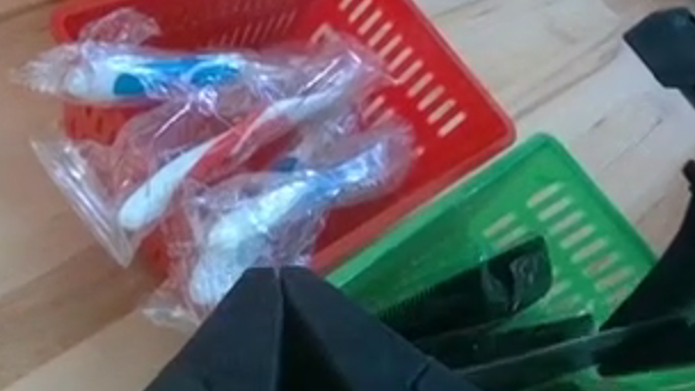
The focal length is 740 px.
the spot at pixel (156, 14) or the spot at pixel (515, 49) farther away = The spot at pixel (515, 49).
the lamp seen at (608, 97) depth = Lamp not found.
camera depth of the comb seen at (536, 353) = 29.0 cm.
